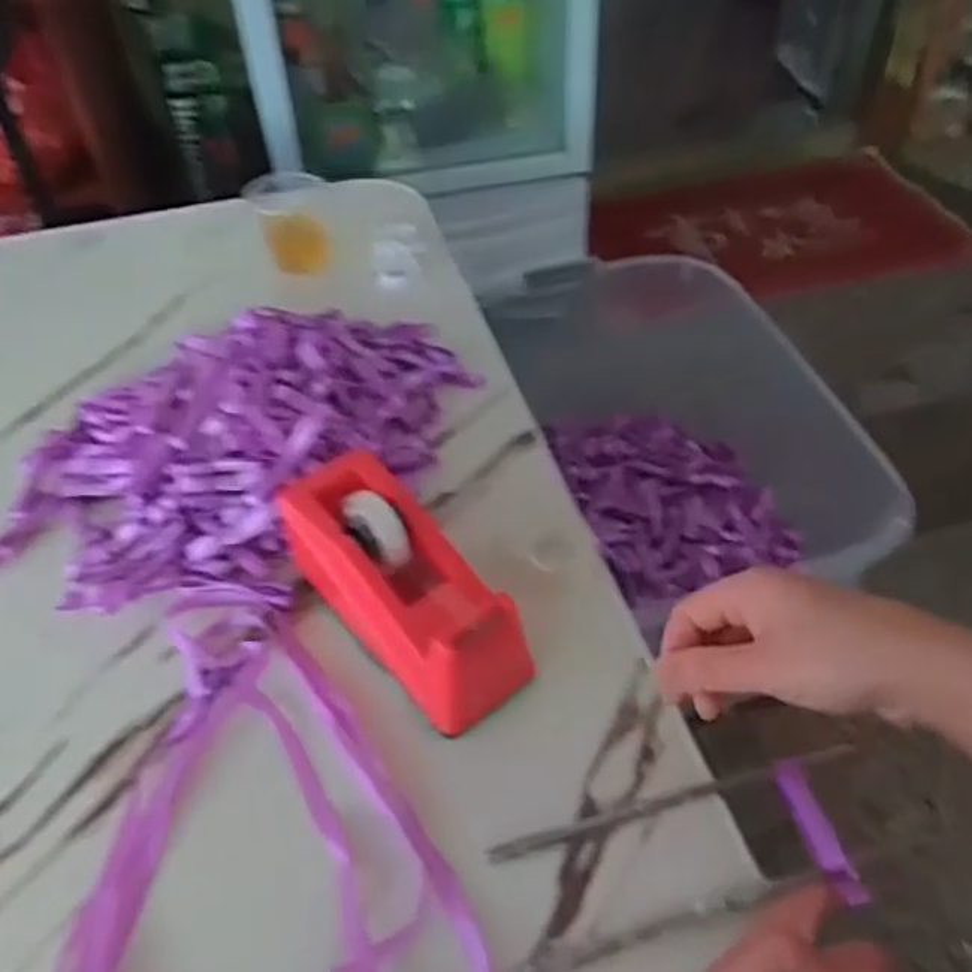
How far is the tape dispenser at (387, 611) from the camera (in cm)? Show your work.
Edges: (308, 474), (506, 701)
Physical size ≈ 15.7 cm
Apparent size = √((506 − 308)² + (701 − 474)²) = 301 px
Focal length ≈ 850 px
Distance from the camera = focal length × physical size / apparent size = 850 × 15.7 / 301 = 44.3 cm
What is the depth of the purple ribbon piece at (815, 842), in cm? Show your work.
Edges: (780, 761), (856, 906)
Physical size ≈ 7.4 cm
Apparent size = √((856 − 780)² + (906 − 761)²) = 164 px
Distance from the camera = focal length × physical size / apparent size = 850 × 7.4 / 164 = 38.4 cm
